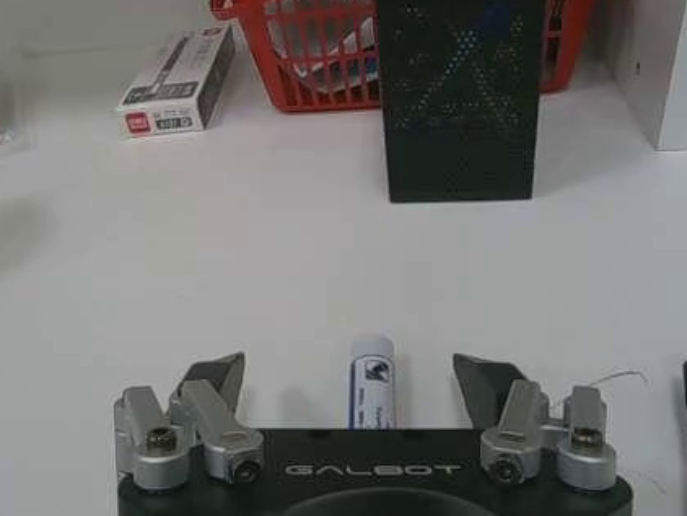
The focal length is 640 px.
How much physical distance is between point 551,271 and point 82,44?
1.619 ft

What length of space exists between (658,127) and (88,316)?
302 millimetres

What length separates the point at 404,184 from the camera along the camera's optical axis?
32.5 centimetres

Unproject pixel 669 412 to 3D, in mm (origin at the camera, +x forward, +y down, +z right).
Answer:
(222, 53, 111)

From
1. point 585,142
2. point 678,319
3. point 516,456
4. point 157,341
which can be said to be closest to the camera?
point 516,456

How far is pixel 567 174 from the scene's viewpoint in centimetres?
33.5

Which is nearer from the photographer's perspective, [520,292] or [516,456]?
[516,456]

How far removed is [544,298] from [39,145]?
1.163 ft

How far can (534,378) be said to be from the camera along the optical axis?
0.783 ft

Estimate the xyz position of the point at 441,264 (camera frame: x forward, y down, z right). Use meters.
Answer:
(0.292, 0.003, 0.045)

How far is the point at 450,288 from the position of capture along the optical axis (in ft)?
0.919

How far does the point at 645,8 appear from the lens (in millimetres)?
348

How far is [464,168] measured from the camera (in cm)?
31.5

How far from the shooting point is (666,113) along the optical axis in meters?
0.327

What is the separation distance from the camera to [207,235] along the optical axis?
0.331 m

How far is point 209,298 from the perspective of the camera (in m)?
0.291

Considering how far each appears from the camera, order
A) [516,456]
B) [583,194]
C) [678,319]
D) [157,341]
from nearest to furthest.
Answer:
[516,456]
[678,319]
[157,341]
[583,194]

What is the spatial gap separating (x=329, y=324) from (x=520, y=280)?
0.085 meters

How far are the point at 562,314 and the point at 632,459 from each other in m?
0.066

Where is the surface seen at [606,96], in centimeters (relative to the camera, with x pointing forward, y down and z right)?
(39.4, -10.0, 16.3)

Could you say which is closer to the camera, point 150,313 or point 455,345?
point 455,345

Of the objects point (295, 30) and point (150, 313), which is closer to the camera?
point (150, 313)

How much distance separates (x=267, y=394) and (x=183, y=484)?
12.4 cm
